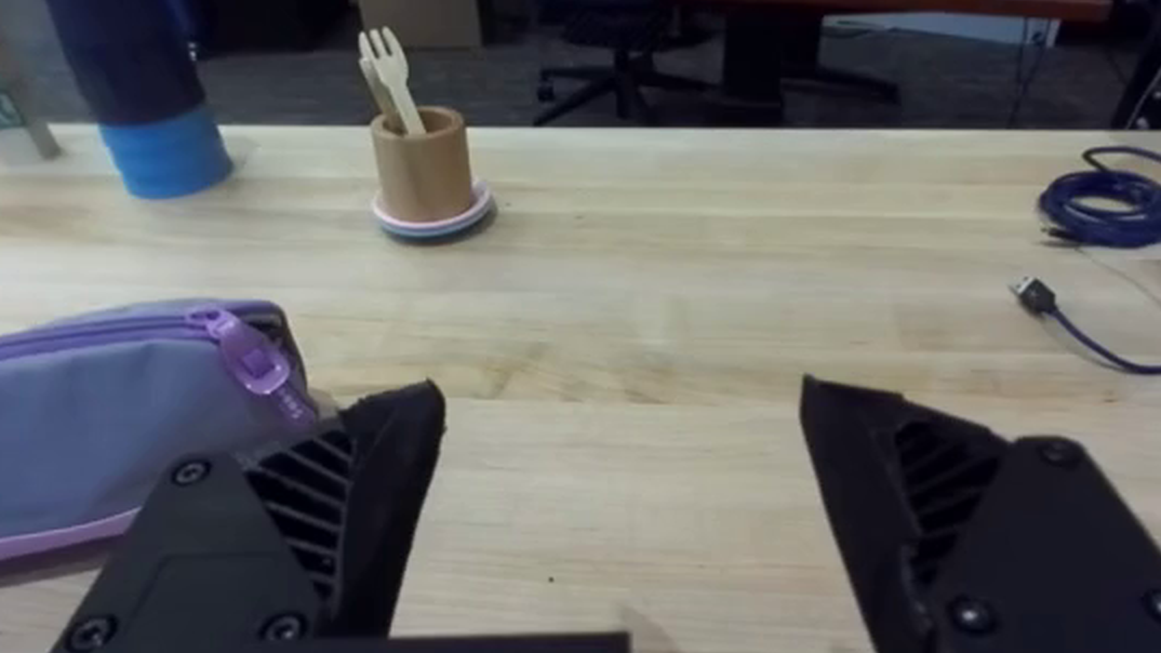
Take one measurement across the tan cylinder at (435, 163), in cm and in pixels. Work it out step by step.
True size ≈ 5.5 cm
Opposite edges: (379, 171), (467, 159)
Size in the image = sqrt((467 - 379)^2 + (171 - 159)^2) = 89 px
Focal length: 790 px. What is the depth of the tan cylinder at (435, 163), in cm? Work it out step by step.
Depth = focal length * true size / size in the image = 790 * 5.5 / 89 = 48.8 cm
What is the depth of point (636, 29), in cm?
256.5
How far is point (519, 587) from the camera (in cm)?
32.4
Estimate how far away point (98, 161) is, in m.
0.621
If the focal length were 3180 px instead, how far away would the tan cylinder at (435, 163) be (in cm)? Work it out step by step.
Depth = focal length * true size / size in the image = 3180 * 5.5 / 89 = 196.5 cm
